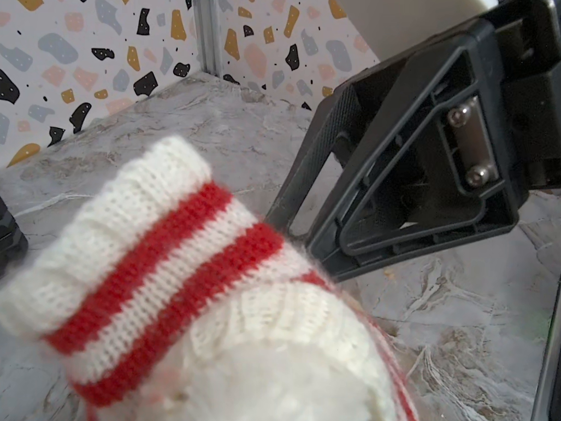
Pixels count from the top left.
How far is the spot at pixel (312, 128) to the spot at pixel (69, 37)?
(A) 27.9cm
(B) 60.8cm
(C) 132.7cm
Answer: B
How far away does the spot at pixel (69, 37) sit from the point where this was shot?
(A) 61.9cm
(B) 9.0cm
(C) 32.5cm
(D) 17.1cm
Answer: A
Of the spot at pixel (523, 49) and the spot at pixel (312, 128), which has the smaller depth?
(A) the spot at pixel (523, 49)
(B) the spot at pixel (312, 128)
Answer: A
